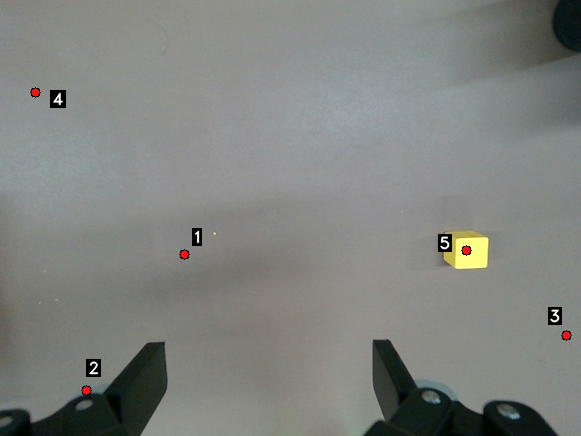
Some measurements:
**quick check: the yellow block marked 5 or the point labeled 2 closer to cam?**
The yellow block marked 5

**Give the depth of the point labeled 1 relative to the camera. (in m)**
0.601 meters

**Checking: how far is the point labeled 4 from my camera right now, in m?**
0.556 meters

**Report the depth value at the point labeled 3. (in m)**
0.609 meters

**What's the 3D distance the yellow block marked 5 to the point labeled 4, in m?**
0.723 meters

